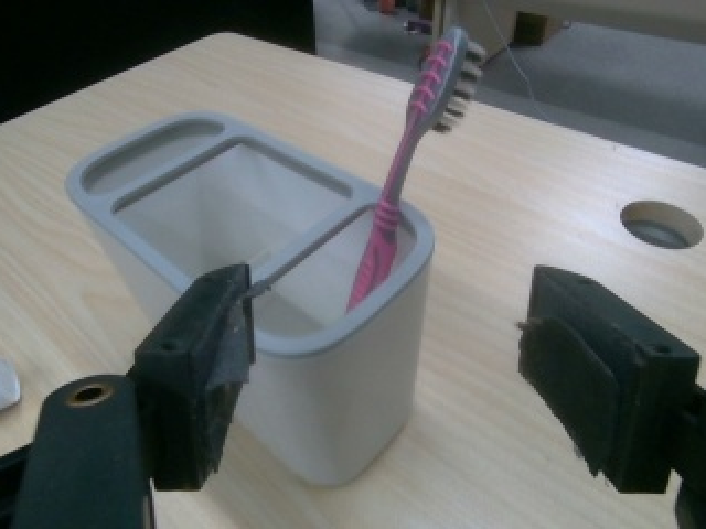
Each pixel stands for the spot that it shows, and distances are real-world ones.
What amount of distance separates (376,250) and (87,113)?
0.426m

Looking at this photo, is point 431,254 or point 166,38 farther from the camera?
point 166,38

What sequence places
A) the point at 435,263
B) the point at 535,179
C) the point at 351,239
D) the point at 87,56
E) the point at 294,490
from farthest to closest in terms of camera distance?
the point at 87,56 > the point at 535,179 > the point at 435,263 > the point at 294,490 > the point at 351,239

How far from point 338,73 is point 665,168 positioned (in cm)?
31.6

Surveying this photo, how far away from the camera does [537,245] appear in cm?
31.8

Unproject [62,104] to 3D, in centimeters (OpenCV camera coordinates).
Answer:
(-29.6, -16.3, 48.1)

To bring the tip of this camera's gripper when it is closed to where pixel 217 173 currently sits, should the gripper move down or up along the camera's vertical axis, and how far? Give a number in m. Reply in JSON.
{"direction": "up", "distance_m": 0.049}

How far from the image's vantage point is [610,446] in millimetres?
72

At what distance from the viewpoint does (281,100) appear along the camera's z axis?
470 mm

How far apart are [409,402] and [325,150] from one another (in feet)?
0.818

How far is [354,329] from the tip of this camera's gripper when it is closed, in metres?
0.026

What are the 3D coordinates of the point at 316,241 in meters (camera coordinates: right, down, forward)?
(-0.012, -0.008, 0.164)

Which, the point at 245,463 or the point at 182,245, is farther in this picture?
the point at 182,245

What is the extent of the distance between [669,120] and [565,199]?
1646 millimetres

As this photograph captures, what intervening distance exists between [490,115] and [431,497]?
0.341 meters

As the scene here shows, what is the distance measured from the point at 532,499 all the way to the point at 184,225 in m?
0.206

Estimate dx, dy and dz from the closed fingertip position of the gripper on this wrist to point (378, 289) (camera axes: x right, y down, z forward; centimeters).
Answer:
(0.1, 0.1, 3.2)

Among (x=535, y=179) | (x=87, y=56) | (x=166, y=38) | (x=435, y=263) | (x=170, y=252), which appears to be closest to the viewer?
(x=170, y=252)

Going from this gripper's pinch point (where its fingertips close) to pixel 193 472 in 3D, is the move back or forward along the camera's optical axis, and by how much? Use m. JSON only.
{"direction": "back", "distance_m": 0.043}

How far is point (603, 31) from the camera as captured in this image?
216.4 centimetres

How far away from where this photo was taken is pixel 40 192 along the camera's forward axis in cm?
37.7

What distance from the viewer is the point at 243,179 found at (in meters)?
0.235

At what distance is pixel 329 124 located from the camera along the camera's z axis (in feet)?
1.432

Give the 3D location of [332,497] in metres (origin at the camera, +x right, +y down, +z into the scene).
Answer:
(-0.009, 0.103, 0.212)

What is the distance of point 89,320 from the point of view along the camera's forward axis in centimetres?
28.6

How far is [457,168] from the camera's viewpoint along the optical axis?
15.00 inches

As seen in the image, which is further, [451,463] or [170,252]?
[170,252]
